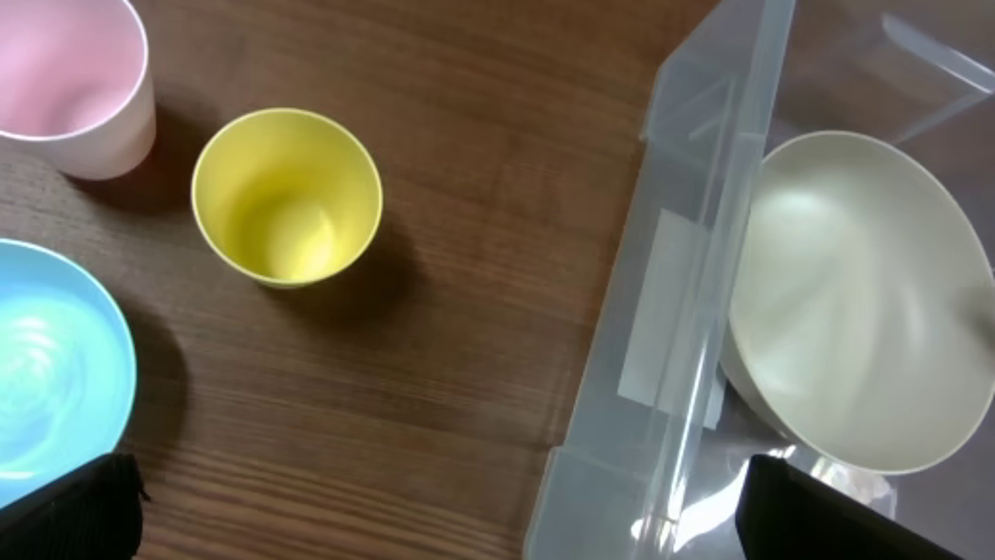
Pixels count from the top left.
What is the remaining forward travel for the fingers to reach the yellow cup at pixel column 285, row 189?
About 0.242 metres
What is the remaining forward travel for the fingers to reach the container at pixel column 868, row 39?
About 0.273 metres
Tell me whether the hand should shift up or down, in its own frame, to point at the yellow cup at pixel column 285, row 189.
Down
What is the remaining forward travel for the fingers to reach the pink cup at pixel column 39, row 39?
About 0.226 metres
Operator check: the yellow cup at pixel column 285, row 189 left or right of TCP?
Left
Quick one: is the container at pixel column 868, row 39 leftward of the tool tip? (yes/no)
No
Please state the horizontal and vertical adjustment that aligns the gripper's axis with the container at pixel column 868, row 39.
0.222 metres to the right, 0.036 metres up
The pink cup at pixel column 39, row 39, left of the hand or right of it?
Left
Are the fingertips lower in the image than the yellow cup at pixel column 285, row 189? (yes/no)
Yes
